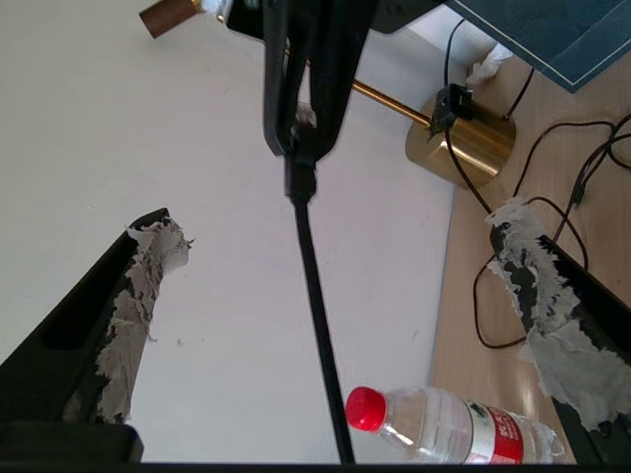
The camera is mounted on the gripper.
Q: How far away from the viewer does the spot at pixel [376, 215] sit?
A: 63.9 centimeters
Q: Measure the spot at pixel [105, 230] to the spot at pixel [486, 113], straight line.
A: 52.8 centimeters
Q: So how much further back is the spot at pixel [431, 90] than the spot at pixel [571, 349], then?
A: 68.9 centimeters
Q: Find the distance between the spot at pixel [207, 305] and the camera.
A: 49.6 centimeters
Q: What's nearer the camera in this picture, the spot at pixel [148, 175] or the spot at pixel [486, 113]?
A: the spot at pixel [148, 175]
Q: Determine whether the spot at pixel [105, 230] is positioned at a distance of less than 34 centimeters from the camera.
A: no
